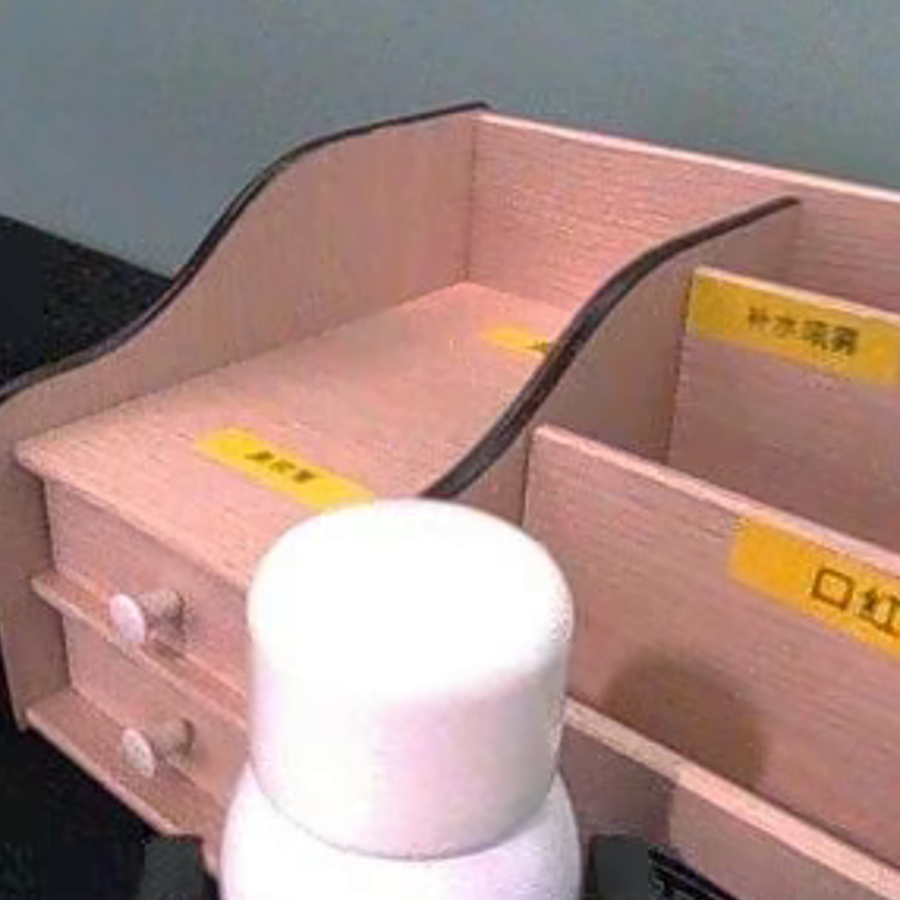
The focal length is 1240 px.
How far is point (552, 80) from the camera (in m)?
0.460
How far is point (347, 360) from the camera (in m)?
0.346
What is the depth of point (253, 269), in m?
0.337
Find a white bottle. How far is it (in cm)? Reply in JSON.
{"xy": [398, 851], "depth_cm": 12.4}
